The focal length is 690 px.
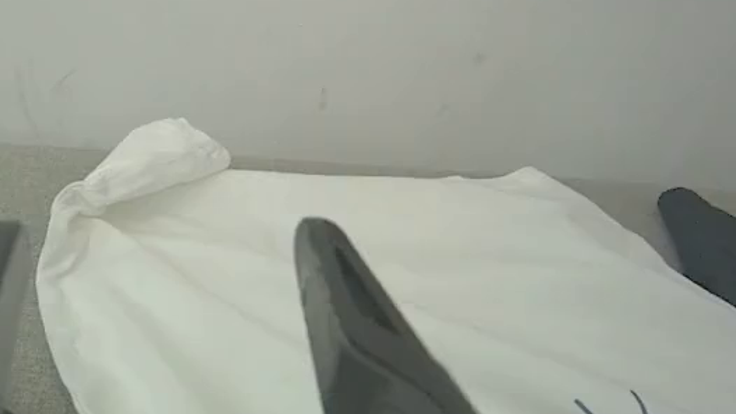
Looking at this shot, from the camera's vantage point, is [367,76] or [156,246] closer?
[156,246]

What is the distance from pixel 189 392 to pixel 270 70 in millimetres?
381

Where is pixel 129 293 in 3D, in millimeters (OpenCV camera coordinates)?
(-104, 40, 293)

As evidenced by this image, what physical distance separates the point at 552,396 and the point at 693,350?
78 millimetres

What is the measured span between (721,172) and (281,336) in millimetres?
585

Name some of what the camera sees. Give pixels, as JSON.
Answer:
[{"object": "garment", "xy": [414, 312]}]

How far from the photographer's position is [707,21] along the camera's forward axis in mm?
648

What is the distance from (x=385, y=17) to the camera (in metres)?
0.584

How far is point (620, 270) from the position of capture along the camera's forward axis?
0.376 m

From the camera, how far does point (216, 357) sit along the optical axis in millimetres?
273

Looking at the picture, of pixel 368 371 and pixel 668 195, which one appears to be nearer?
pixel 368 371

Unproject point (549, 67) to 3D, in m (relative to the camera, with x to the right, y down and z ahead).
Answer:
(0.152, -0.121, 0.643)

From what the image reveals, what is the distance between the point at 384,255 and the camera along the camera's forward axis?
364mm

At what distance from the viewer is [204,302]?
0.967 feet

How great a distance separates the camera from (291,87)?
0.602 metres

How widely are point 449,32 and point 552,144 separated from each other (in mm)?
155

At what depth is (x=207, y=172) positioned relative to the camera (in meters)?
0.372

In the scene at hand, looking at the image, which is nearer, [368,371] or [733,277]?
[368,371]
